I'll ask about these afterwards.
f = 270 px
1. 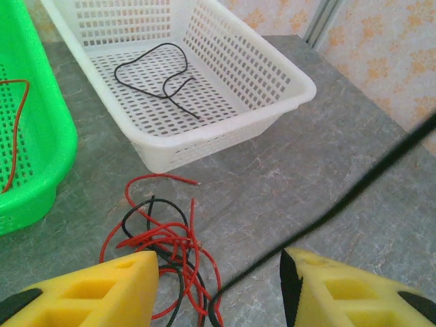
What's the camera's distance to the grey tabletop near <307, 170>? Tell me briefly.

The z-distance from the camera to the grey tabletop near <307, 170> is 40.5 centimetres.

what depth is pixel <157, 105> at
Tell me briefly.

The camera sees pixel <157, 105> at a depth of 40.8 centimetres.

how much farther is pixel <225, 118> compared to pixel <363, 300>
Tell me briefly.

With pixel <363, 300> set to zero depth, pixel <225, 118> sits at 36.6 centimetres.

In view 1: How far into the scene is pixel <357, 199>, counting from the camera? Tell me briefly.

Pixel <357, 199> is at a depth of 39.3 centimetres.

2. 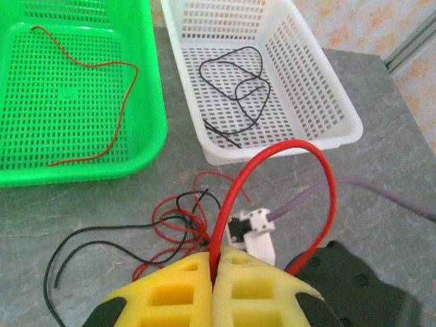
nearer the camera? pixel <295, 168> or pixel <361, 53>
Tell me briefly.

Comparing how far pixel <295, 168> and pixel <361, 53> are from the camera, the nearer is pixel <295, 168>.

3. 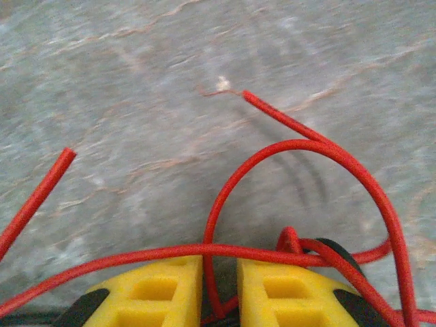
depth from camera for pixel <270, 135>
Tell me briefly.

Pixel <270, 135> sits 10.2 centimetres from the camera.

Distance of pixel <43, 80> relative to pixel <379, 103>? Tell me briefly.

The distance separating pixel <379, 103> and pixel <43, 80> is roughly 13.0 centimetres.

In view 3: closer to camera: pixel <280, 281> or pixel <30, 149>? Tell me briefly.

Comparing how far pixel <280, 281> and pixel <30, 149> are from the camera, the nearer is pixel <280, 281>.

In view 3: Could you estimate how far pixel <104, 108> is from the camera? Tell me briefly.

The range from the camera to pixel <104, 108> is 10.1 centimetres.

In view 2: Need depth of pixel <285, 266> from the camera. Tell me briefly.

The distance from the camera to pixel <285, 266> is 39.0 centimetres.

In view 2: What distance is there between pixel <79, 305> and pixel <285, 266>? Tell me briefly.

The estimated distance from pixel <285, 266> to pixel <79, 305> is 27.3 centimetres.

